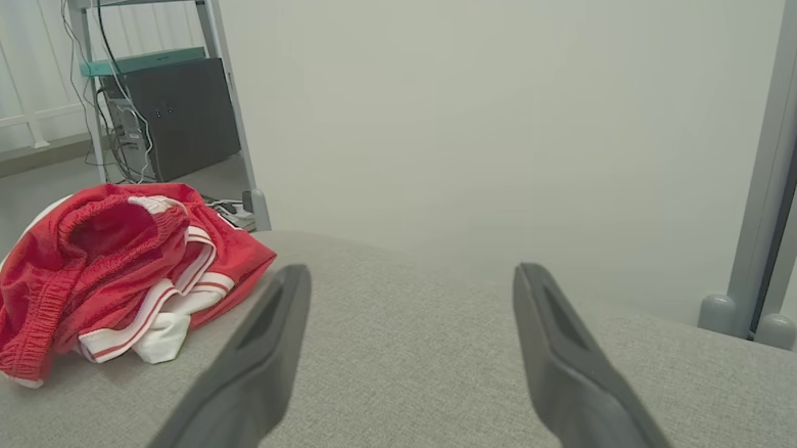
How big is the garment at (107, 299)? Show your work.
Actual size ≈ 20.8 cm
Edges: (39, 386), (194, 190)
Size in pixels = √((194 − 39)² + (386 − 190)²) = 250 px
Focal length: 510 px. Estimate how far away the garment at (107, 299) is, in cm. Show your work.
Distance = focal length × actual size ÷ size in pixels = 510 × 20.8 ÷ 250 = 42.4 cm
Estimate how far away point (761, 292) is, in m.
0.63
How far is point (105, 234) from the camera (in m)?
0.39
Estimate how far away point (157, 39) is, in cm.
260.7
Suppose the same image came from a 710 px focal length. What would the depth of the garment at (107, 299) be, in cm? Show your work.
Distance = focal length × actual size ÷ size in pixels = 710 × 20.8 ÷ 250 = 59.1 cm
